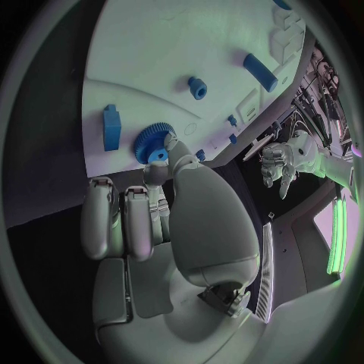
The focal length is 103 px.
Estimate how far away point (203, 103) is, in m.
0.107
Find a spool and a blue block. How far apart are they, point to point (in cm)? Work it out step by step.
Spool: at (198, 87), depth ~ 6.7 cm
Blue block: at (112, 126), depth ~ 5.8 cm
Difference in the image plane ~ 6.7 cm
Depth difference = 6.7 - 5.8 = 0.9 cm
Distance = sqrt(difference in the image plane**2 + depth difference**2) = sqrt(6.7**2 + 0.9**2) = 6.8 cm
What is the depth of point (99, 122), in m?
0.071
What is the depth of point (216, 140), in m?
0.244
